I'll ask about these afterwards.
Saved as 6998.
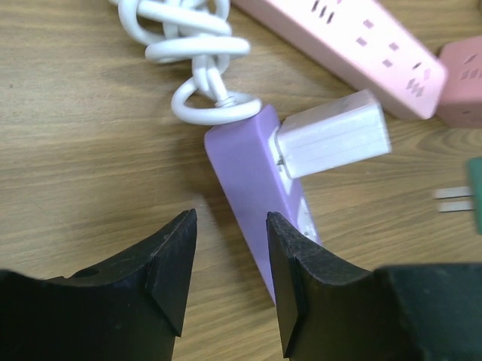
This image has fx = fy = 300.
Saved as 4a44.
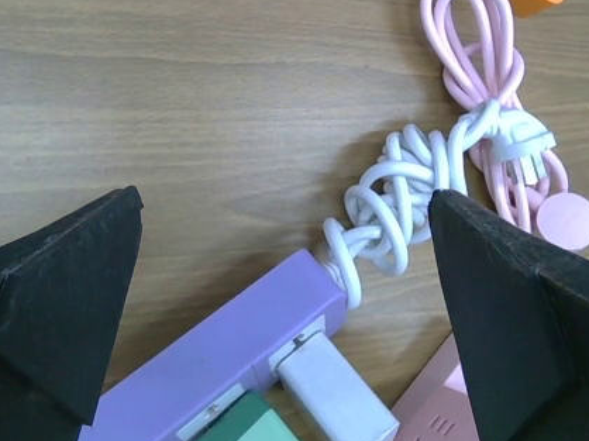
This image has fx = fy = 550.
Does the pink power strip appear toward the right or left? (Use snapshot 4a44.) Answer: right
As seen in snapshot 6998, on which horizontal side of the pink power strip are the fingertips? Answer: left
